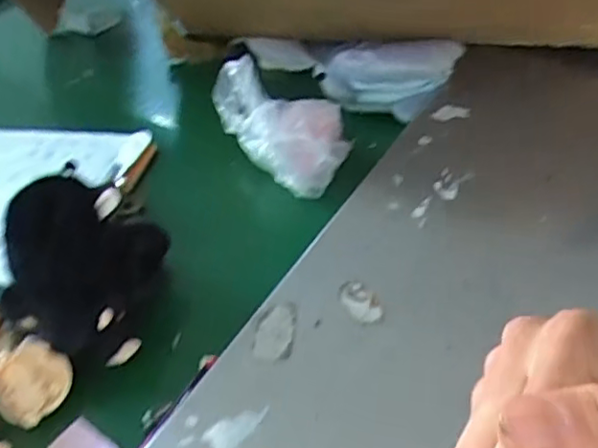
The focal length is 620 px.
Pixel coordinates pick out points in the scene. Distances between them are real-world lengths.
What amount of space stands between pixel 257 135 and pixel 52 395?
0.854ft

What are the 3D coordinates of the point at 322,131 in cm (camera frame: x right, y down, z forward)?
(2.1, -8.2, 54.8)

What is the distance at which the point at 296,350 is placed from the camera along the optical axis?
15.89 inches

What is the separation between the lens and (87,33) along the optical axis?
0.832 metres

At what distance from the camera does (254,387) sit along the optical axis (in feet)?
1.255

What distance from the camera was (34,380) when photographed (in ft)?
1.376

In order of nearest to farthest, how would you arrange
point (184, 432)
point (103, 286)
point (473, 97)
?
1. point (184, 432)
2. point (103, 286)
3. point (473, 97)

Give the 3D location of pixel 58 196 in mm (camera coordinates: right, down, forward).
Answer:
(-176, -20, 456)

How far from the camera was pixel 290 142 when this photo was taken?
0.537 m

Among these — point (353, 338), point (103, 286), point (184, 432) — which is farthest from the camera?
point (103, 286)

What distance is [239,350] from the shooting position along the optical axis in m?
0.400

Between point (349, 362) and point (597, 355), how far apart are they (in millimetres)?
222

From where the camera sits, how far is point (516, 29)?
64.0 cm

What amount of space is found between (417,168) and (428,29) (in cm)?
16.8

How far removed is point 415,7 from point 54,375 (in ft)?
1.365

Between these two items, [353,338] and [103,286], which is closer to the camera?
[353,338]

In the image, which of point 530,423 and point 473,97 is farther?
point 473,97

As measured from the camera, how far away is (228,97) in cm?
57.9

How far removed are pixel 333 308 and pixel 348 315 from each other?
0.012 metres

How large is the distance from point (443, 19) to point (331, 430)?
0.403 meters

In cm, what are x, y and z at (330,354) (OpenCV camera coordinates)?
(2.0, 8.4, 40.0)

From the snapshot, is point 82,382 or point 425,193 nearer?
point 82,382

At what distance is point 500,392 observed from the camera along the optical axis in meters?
0.204
